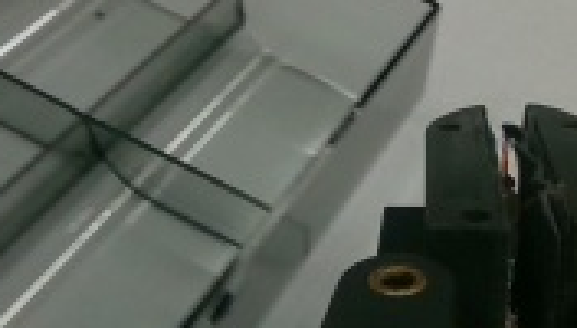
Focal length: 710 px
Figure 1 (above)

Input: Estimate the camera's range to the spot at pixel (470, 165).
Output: 8.8 centimeters
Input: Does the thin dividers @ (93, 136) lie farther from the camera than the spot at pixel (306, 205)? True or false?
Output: true
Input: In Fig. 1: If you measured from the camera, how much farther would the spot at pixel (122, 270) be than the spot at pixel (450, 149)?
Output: 8.8 centimeters
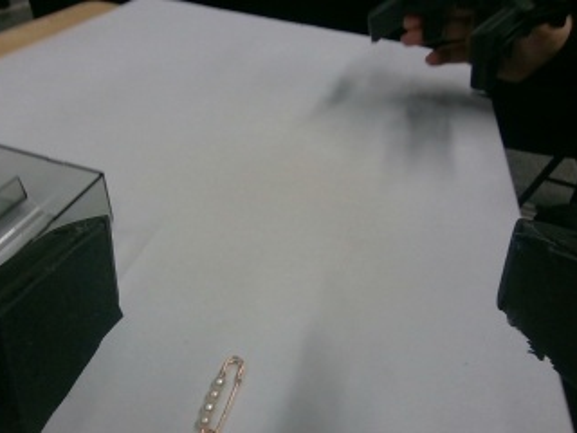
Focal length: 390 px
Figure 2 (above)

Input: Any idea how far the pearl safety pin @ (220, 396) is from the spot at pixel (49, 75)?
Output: 35.7 centimeters
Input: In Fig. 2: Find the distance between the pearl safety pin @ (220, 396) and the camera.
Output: 17.0 centimeters
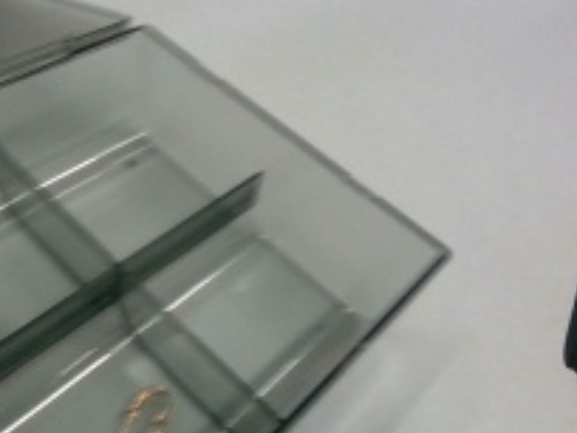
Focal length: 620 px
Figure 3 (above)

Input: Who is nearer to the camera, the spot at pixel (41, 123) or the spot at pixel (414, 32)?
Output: the spot at pixel (41, 123)
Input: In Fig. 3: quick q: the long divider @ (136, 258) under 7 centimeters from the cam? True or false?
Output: false
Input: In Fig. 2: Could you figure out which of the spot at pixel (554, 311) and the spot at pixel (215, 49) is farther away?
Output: the spot at pixel (215, 49)
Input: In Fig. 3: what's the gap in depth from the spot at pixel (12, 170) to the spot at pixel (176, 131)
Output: 3.7 centimeters
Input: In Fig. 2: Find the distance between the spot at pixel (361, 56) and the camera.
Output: 50.3 centimeters
